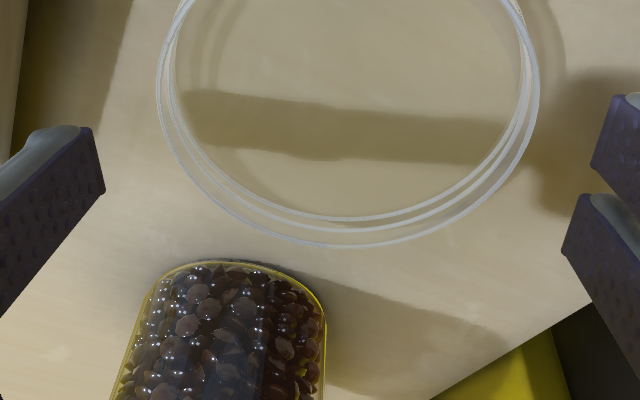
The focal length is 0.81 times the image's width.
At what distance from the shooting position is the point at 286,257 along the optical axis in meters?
0.206

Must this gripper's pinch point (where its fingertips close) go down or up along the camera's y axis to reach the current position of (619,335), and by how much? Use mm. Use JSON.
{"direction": "down", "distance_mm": 37}

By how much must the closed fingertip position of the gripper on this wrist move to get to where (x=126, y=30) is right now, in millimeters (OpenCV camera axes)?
(-57, -38, 11)

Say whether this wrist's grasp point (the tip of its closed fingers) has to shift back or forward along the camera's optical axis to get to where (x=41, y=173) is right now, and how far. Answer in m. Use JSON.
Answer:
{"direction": "back", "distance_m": 0.023}

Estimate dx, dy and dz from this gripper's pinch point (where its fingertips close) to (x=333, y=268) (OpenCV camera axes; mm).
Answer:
(1, 36, 79)

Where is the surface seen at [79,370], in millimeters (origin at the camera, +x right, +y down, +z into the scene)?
(-131, 93, 283)

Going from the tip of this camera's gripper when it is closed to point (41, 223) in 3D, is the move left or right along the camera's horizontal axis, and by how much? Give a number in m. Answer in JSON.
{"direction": "left", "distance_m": 0.063}

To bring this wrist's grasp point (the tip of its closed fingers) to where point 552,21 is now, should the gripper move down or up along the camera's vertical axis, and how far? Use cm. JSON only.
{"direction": "up", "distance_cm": 3.8}

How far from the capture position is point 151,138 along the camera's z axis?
16.7 centimetres

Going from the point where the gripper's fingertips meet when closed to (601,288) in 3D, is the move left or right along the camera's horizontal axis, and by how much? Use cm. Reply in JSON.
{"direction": "right", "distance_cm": 6.0}

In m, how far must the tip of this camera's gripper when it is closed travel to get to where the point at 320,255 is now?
0.080

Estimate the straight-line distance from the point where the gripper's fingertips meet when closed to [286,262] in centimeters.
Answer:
8.7

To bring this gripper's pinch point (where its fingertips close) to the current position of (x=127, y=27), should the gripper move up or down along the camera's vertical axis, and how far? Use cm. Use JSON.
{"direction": "up", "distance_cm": 3.9}

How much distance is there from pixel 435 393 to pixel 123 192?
196mm

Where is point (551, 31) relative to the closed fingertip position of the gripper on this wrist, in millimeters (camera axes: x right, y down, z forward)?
(56, -36, 5)

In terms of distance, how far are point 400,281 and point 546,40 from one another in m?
0.111

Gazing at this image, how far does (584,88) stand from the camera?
14.6cm

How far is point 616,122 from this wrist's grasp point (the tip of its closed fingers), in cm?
6.3

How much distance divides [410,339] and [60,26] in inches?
7.48

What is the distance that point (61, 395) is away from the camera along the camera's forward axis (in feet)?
1.008
